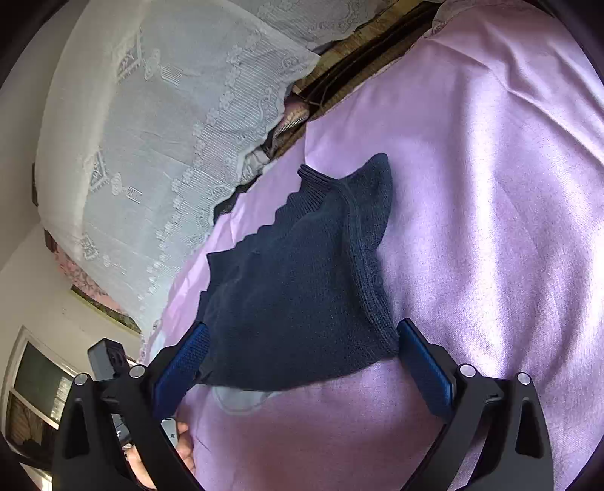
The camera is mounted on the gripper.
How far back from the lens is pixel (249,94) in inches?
16.8 in
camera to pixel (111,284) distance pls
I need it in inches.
35.6 in
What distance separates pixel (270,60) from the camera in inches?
14.1 in
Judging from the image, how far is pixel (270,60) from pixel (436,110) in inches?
15.5 in
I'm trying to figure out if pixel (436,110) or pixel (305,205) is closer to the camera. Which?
Pixel (436,110)
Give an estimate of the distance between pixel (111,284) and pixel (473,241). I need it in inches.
53.8 in
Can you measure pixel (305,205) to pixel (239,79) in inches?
16.1 in
